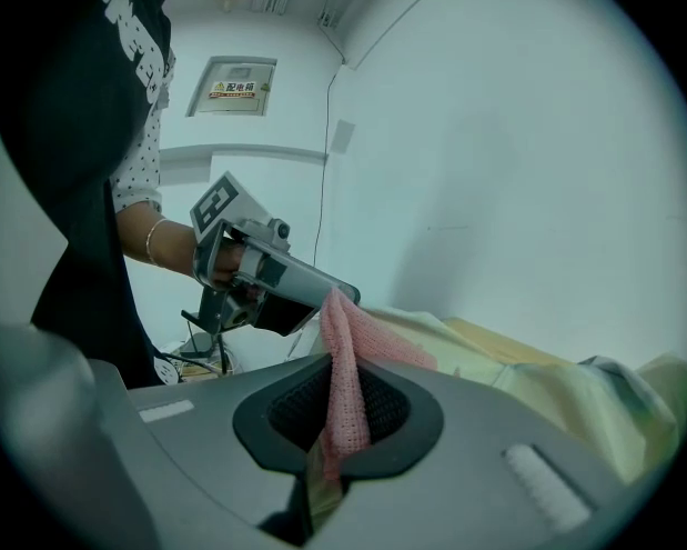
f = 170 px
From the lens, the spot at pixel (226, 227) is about 0.129 metres away.
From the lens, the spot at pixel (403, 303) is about 0.605 metres away.
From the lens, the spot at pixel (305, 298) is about 0.129 metres away.
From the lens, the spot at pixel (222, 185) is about 0.139 metres away.
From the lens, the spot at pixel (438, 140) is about 0.391 metres away.
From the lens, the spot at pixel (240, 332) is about 0.910 metres away.
